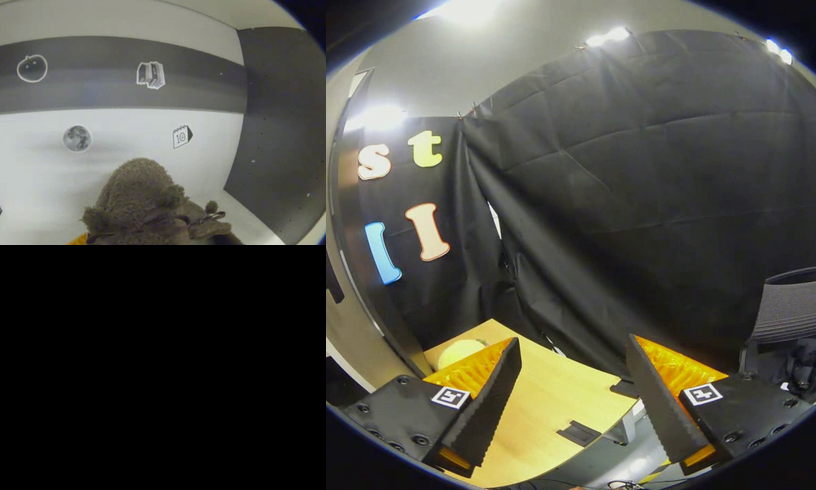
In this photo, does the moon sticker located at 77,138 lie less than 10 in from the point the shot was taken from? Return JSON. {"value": true}
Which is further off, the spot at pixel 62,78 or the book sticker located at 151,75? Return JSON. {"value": "book sticker located at 151,75"}
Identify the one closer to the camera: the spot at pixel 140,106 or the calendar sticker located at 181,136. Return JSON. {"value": "spot at pixel 140,106"}
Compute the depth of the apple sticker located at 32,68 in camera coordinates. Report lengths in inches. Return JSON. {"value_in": 6.3}
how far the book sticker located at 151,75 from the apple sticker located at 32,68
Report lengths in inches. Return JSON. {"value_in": 6.4}
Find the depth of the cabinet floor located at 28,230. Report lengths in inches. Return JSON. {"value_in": 5.8}
